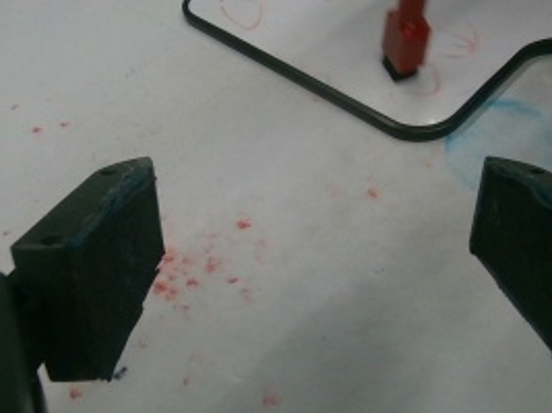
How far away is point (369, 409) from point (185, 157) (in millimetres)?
112

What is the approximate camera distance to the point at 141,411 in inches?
4.85

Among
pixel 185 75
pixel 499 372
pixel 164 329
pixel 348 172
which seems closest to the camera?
pixel 499 372

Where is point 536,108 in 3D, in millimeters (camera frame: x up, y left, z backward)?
(37, -98, -165)

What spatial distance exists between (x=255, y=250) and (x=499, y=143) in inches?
3.74

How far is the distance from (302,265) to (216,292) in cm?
2.8

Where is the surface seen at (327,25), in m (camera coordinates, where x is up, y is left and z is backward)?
(0.083, -0.024, -0.207)

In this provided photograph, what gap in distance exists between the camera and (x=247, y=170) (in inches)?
6.62

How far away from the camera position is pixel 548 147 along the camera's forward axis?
0.154 metres

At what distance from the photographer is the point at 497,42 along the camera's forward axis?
18.4 cm

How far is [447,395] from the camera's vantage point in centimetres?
11.4

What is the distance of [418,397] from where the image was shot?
114mm

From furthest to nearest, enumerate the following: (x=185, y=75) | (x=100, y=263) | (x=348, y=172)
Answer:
(x=185, y=75) → (x=348, y=172) → (x=100, y=263)

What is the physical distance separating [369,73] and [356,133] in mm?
31

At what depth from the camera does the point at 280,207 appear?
156 mm

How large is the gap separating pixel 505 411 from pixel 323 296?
5.6 centimetres

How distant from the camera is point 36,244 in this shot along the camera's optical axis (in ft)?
0.239

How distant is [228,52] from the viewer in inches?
8.34

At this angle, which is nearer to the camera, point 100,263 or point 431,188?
point 100,263

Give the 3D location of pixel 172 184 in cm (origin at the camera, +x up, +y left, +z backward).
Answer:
(0.8, 3.8, -16.9)

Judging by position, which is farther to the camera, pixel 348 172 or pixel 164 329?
pixel 348 172

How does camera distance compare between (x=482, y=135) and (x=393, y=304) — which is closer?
(x=393, y=304)

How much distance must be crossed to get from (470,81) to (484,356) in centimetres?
10.7
